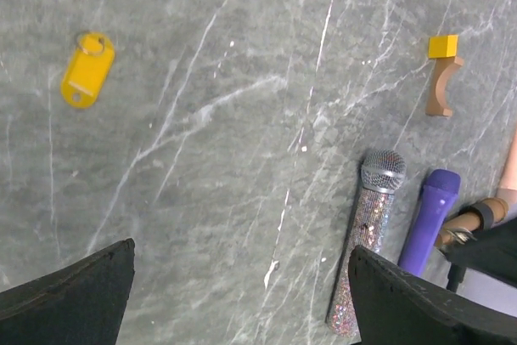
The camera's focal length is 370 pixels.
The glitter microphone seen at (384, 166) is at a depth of 0.41 m.
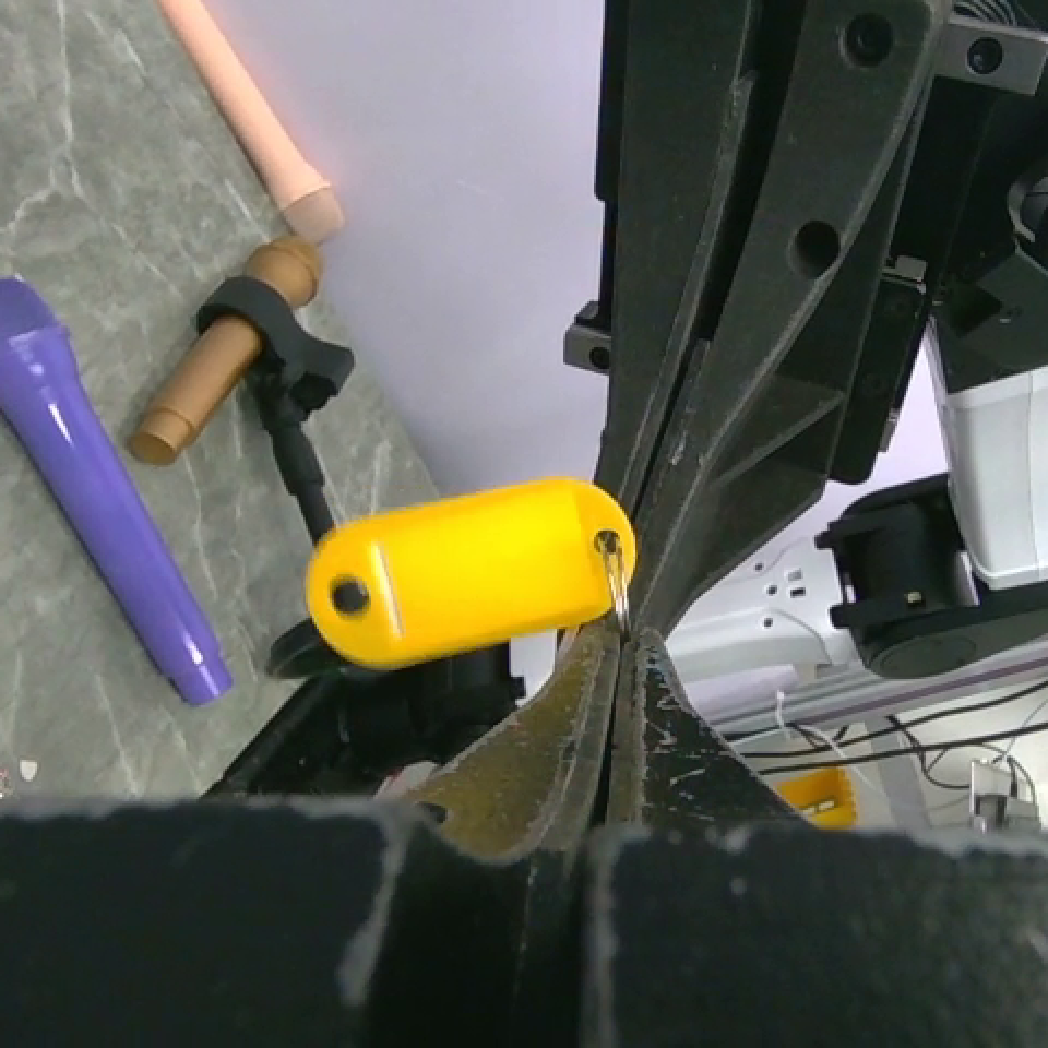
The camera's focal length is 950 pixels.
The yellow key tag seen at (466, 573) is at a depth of 0.14 m.
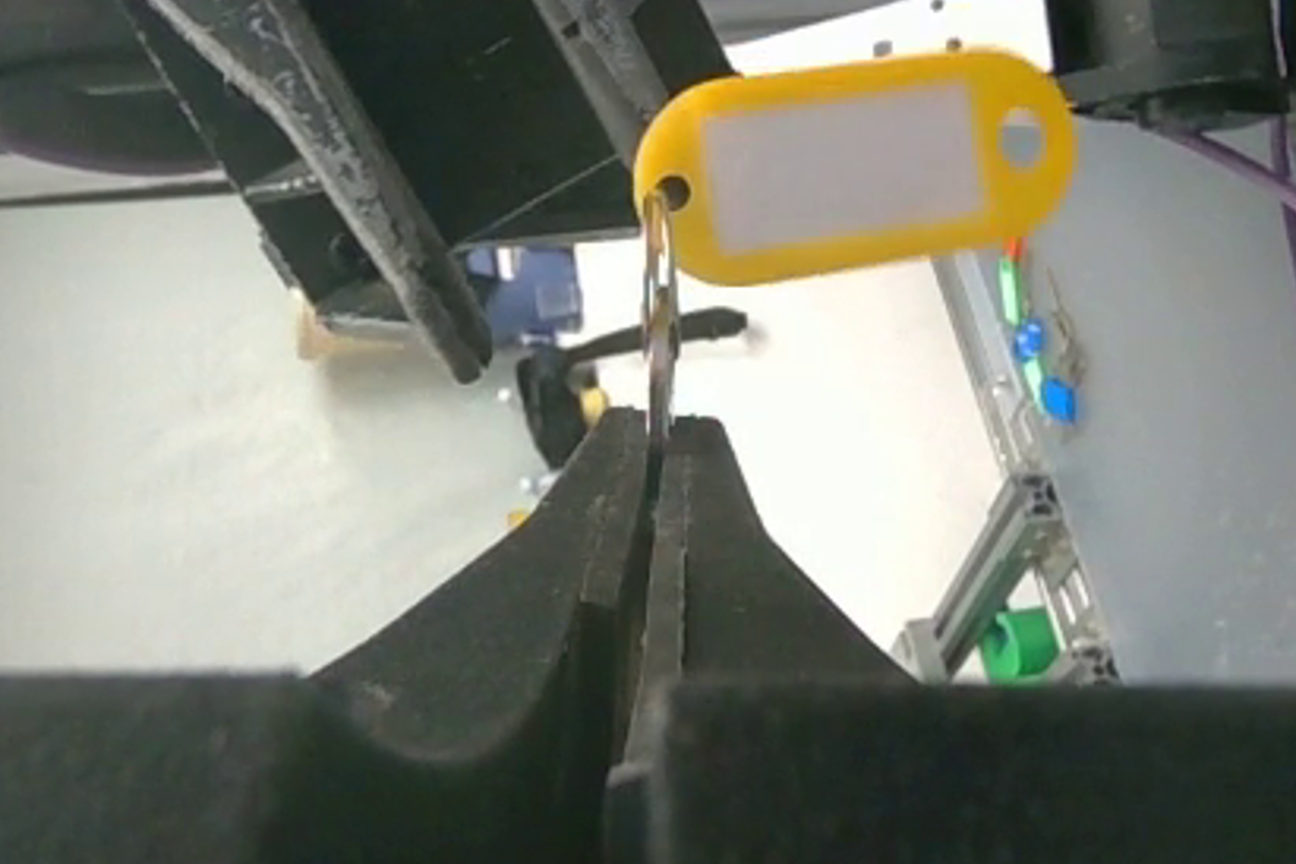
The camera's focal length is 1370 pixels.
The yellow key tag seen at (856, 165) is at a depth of 0.14 m.
